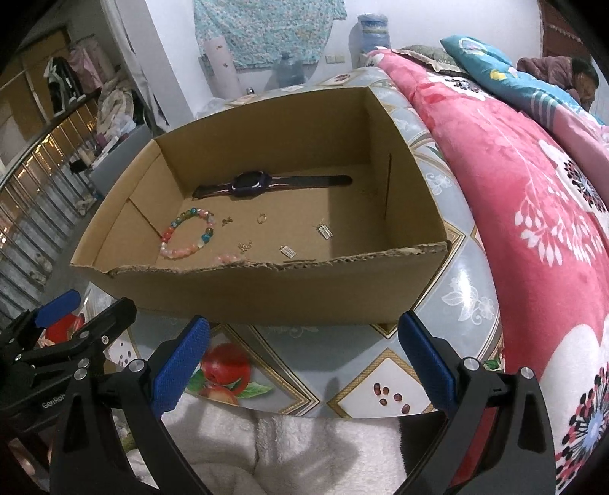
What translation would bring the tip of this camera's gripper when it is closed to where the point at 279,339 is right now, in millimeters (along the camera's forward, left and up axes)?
(58, 20, -38)

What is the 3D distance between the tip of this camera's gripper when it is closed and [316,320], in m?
0.043

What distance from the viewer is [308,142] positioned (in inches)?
10.53

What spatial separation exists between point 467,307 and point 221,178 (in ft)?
1.122

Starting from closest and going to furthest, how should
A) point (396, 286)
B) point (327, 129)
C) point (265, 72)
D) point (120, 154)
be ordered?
point (396, 286) → point (327, 129) → point (120, 154) → point (265, 72)

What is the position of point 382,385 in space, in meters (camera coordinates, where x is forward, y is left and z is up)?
(0.150, -0.062, -0.103)

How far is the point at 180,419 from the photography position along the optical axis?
164 mm

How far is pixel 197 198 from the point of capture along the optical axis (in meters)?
0.320

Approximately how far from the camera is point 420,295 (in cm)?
12.7

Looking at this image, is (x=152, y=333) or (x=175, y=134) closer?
(x=152, y=333)

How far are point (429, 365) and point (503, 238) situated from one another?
0.675 feet

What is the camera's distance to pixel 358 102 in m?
0.215

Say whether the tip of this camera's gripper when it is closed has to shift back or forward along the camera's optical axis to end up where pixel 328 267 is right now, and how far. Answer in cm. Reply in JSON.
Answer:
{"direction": "back", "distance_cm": 3.0}

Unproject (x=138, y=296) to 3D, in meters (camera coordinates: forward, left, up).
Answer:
(0.163, 0.141, -0.039)

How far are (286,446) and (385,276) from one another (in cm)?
16.6

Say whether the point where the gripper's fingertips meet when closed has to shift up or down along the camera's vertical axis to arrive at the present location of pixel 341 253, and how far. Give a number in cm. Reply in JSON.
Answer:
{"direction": "up", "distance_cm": 3.4}

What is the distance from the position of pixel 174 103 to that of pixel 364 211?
1.976 m

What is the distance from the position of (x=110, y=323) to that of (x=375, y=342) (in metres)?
0.186

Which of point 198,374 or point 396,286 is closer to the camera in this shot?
point 396,286

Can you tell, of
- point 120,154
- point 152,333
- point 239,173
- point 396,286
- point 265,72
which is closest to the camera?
point 396,286

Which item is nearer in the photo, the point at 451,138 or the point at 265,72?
the point at 451,138

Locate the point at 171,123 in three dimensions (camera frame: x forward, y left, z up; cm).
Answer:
(157.0, 112.3, 110.3)

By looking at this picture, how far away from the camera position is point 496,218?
193mm

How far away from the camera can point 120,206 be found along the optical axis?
0.676ft

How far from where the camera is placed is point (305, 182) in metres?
0.284

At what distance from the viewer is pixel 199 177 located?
1.038 feet

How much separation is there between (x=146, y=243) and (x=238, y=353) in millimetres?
186
